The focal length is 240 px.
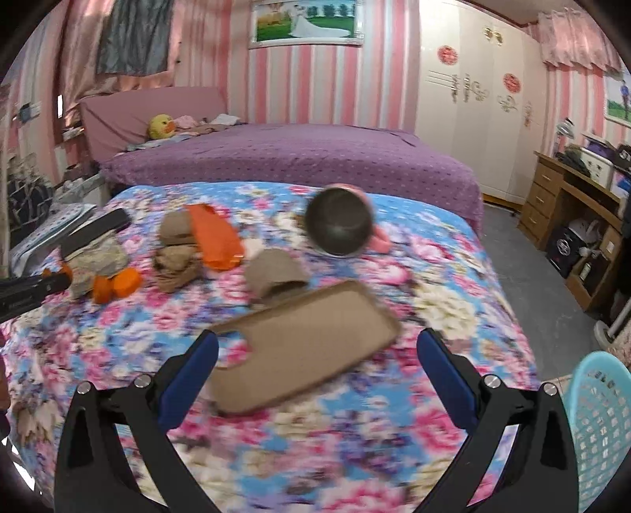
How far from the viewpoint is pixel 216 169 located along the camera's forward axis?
951 millimetres

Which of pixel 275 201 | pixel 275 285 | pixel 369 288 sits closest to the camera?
pixel 275 285

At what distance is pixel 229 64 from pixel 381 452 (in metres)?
3.450

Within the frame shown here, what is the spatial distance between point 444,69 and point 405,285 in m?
2.407

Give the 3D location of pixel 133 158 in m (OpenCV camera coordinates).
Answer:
(-1.064, -0.588, 1.025)

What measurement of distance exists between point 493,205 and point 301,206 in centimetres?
263.1

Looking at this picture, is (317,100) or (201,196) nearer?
(201,196)

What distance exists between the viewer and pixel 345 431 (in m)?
0.120

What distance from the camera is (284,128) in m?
1.644

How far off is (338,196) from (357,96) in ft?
8.976

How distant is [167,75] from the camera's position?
143.1 centimetres

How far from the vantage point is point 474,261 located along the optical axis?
0.264m

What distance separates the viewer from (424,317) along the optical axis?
0.192 m

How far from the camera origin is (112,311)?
0.595 feet

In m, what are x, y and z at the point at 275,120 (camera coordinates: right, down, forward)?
(-0.495, -1.677, 2.576)

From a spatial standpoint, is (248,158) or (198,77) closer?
(248,158)

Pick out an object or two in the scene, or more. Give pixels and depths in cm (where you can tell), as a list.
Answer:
- brown phone case (304, 343): 17.3 cm
- pink mug (339, 229): 29.5 cm
- purple bed (296, 158): 90.0 cm
- light blue basket (600, 426)
- wooden desk (572, 205)

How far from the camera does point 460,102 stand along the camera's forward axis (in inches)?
63.56
